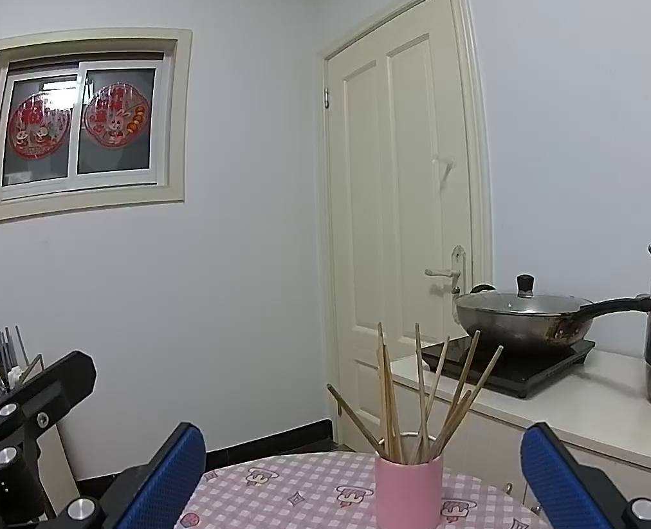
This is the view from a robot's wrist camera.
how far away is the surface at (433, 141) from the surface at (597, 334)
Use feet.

2.8 ft

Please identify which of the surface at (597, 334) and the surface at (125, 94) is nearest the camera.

the surface at (597, 334)

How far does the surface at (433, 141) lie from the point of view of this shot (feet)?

4.3 ft

